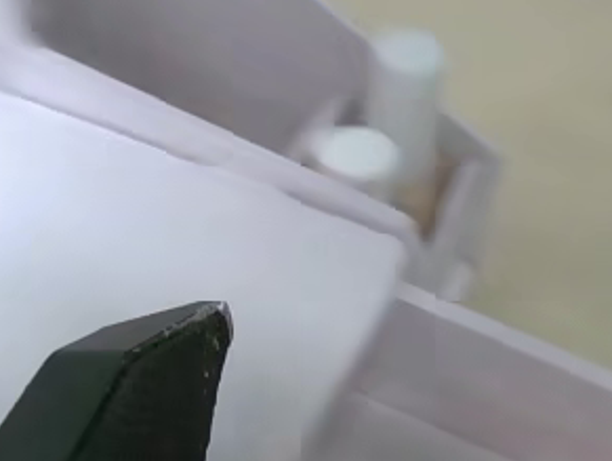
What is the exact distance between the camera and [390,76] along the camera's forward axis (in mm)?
286

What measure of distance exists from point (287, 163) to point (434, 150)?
0.356ft

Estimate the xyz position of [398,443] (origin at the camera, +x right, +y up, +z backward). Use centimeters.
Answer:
(2.8, -6.5, -25.0)

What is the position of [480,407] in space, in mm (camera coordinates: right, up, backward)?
(49, -50, -229)

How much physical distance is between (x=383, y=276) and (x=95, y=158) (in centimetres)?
8.7

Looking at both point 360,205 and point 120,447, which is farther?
point 360,205

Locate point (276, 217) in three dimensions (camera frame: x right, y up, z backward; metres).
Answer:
(-0.007, 0.003, -0.219)

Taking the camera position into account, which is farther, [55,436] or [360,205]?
[360,205]

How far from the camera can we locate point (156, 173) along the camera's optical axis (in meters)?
0.23

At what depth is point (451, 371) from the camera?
0.23 metres

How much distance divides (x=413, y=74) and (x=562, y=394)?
0.12 m

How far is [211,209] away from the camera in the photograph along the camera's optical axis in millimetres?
220

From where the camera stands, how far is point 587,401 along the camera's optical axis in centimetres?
20.9

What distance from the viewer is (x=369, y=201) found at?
0.22m

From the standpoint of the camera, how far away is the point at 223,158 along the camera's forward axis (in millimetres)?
233

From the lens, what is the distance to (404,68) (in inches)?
11.19

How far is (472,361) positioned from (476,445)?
0.113 feet

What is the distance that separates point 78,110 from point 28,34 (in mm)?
25

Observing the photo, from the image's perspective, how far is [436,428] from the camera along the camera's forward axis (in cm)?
24.8
